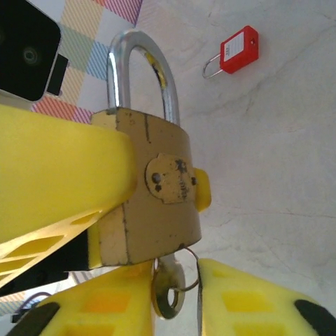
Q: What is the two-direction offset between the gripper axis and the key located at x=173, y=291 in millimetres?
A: left: 1 millimeter, then down: 4 millimeters
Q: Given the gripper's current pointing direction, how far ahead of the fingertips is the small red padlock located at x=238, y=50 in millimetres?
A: 289 millimeters
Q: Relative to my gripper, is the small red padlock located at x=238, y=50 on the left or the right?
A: right
